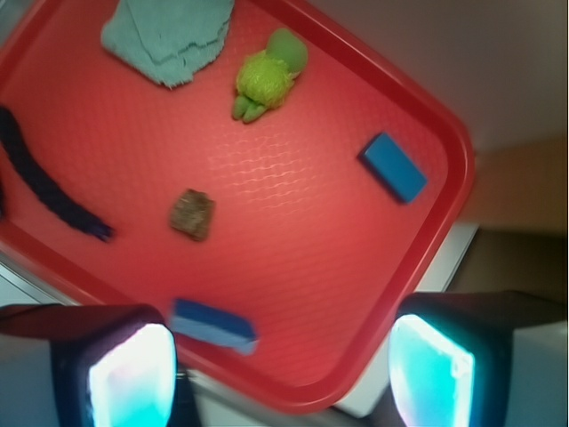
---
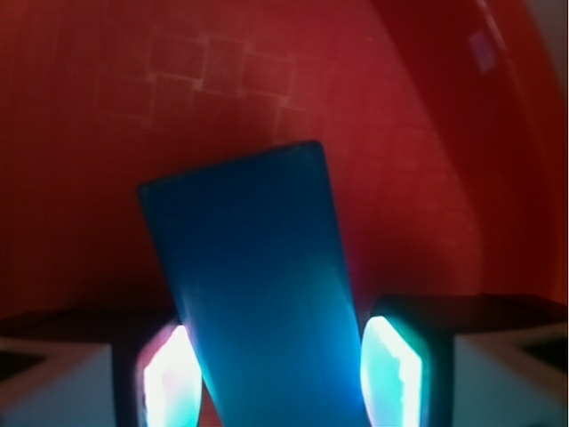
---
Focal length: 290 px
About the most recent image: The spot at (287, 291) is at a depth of seven centimetres.
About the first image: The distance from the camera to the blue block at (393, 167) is twenty-seven centimetres.
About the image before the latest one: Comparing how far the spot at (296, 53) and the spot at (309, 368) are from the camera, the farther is the spot at (309, 368).
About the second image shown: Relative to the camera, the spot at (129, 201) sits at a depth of eight centimetres.
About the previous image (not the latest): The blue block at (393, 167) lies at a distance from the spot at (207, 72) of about nineteen centimetres.
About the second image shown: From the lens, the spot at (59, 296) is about eight centimetres away.
